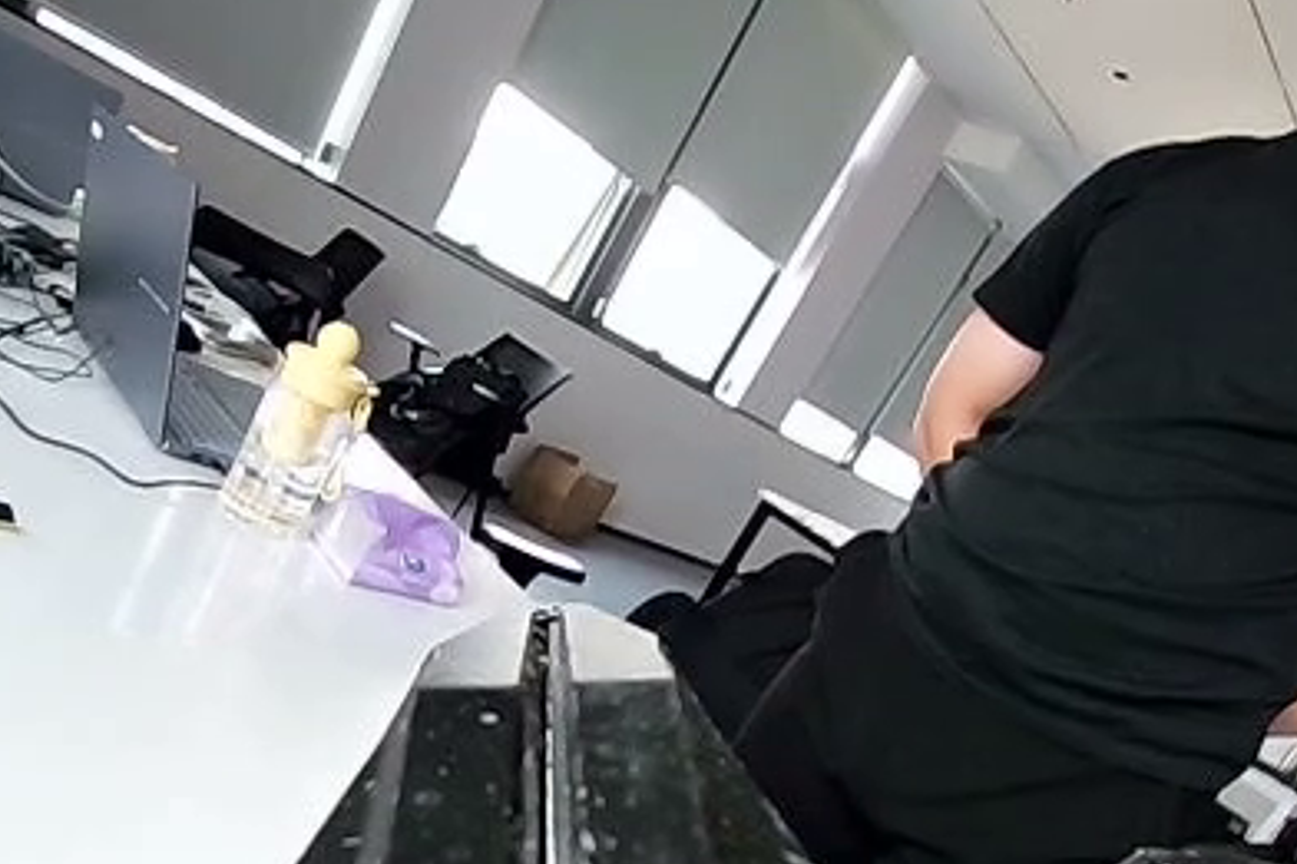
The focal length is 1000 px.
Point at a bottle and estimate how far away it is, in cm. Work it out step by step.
Pixel: (312, 408)
Opposite edges: (257, 521), (352, 332)
Size in the image = sqrt((352 - 257)**2 + (521 - 332)**2) = 212 px
Physical size ~ 18.0 cm
Depth = focal length * physical size / size in the image = 1000 * 18.0 / 212 = 84.9 cm
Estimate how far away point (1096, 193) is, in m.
0.891
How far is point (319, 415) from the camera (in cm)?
83.9
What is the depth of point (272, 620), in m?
0.722
